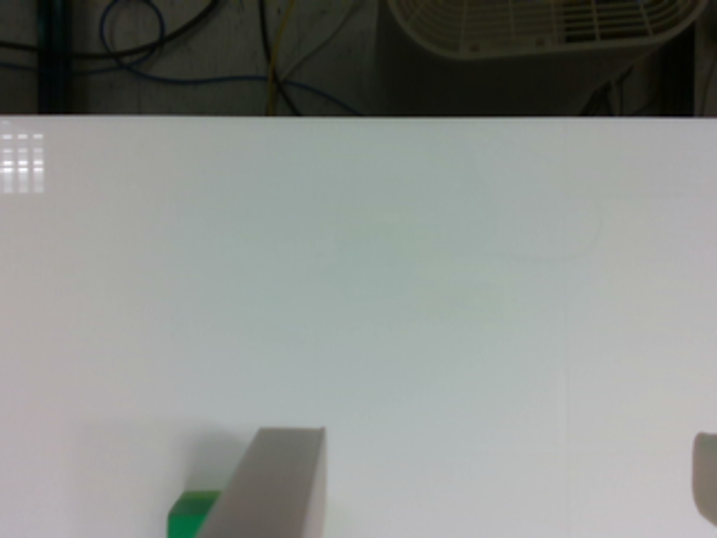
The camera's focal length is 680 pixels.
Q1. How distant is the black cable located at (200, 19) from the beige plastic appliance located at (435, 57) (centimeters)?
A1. Approx. 60.6 cm.

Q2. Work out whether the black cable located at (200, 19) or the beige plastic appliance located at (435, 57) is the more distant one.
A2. The black cable.

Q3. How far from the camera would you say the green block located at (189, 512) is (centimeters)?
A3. Approx. 30.8 cm.

